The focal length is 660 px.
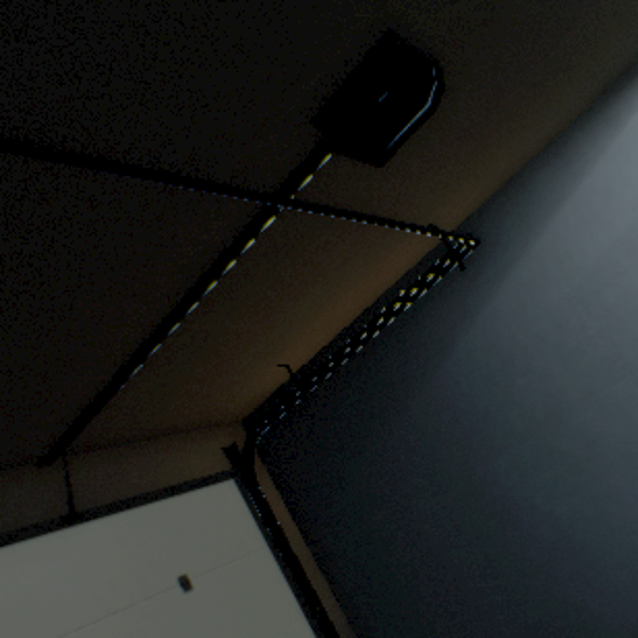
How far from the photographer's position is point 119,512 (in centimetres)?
383

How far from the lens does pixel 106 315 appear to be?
2846 mm

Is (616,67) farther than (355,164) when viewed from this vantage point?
Yes

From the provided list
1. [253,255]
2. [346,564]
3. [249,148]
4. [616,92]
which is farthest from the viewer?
[346,564]

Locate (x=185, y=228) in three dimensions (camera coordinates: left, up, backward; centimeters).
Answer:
(48, 32, -260)

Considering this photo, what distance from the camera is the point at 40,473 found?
12.2ft

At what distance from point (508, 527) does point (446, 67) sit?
2.48m

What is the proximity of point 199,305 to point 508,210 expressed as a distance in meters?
1.74

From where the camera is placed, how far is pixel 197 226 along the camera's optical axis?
103 inches

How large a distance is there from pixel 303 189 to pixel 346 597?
9.54ft

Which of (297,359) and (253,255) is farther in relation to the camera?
(297,359)

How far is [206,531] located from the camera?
13.5ft

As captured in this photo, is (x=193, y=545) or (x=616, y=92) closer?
(x=616, y=92)

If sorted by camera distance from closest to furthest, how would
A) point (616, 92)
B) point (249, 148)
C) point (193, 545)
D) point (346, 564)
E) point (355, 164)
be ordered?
point (249, 148) → point (355, 164) → point (616, 92) → point (193, 545) → point (346, 564)

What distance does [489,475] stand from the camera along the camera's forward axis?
370cm

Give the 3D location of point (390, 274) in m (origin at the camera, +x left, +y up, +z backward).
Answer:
(-0.44, 0.25, -3.94)

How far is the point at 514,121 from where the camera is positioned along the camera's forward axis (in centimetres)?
310

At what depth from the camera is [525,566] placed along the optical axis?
3565 millimetres

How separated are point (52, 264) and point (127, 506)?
1.95 metres

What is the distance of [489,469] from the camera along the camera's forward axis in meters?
3.70

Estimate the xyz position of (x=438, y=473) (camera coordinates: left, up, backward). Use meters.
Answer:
(-0.73, -0.95, -3.92)

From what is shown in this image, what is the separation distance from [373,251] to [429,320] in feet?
2.11

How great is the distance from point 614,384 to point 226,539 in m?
2.52
